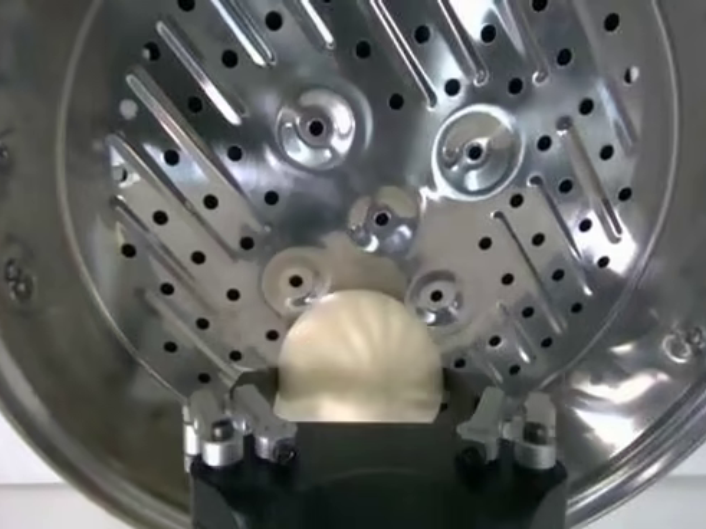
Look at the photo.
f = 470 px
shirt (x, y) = no shirt in view
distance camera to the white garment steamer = white garment steamer not visible
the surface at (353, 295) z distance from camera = 24.4 cm
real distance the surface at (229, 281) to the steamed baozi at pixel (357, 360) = 7.3 cm
